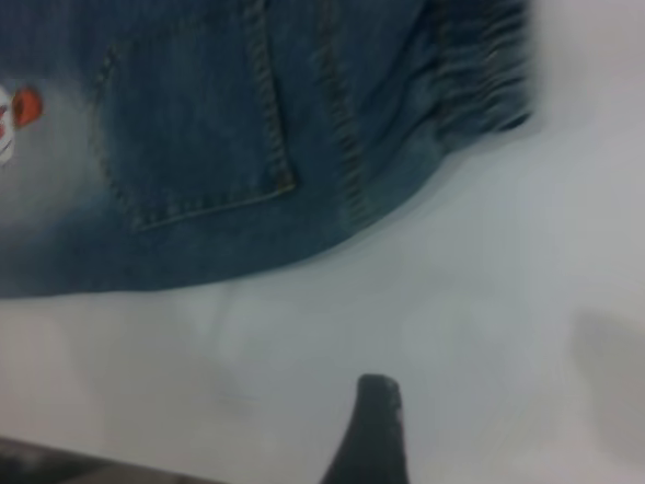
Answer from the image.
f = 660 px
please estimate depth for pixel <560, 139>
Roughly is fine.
roughly 29 centimeters
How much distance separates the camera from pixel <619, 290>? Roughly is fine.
roughly 28 centimeters
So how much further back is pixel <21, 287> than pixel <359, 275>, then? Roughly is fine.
roughly 11 centimeters
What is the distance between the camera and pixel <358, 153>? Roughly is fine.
roughly 32 centimeters
